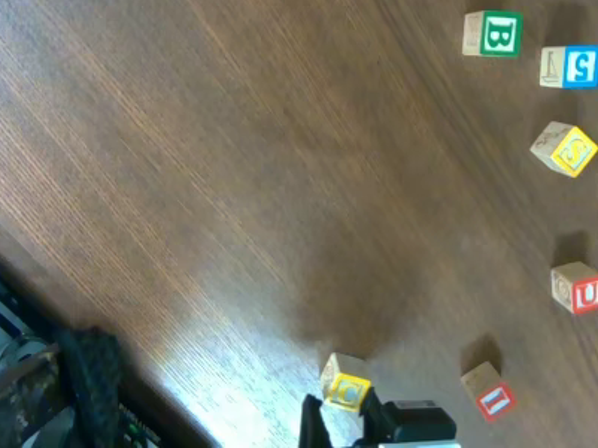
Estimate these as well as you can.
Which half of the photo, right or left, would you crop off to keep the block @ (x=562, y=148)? Left
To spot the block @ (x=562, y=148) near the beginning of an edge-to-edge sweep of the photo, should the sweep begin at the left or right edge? Right
